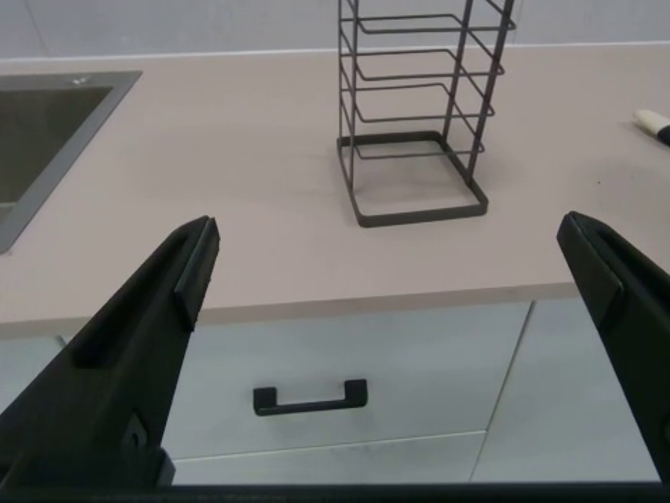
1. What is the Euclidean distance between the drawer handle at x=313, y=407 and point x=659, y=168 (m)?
0.422
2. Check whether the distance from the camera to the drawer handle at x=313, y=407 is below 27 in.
yep
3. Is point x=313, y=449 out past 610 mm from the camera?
nope
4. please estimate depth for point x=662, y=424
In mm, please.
82
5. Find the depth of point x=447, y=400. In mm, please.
442
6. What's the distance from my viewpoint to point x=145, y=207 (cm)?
42.6
